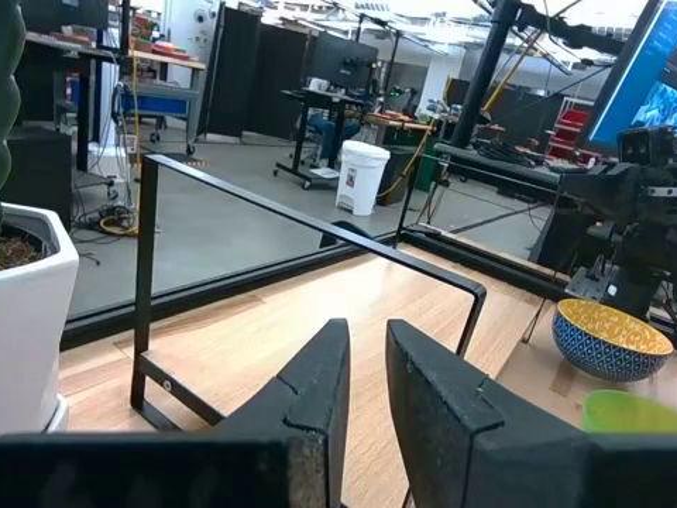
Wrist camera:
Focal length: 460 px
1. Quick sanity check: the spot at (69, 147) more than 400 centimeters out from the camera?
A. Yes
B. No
B. No
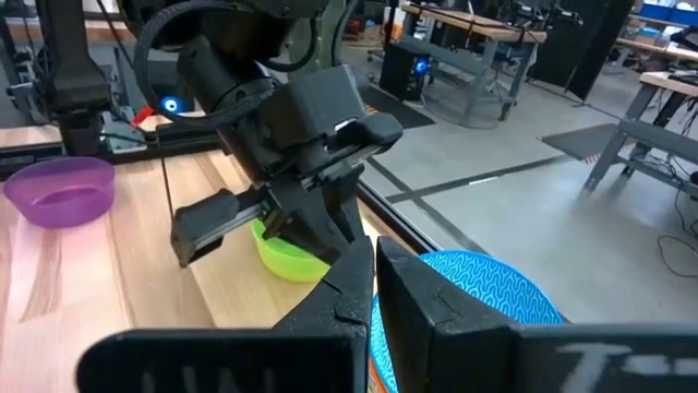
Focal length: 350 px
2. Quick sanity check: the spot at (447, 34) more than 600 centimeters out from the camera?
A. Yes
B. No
B. No
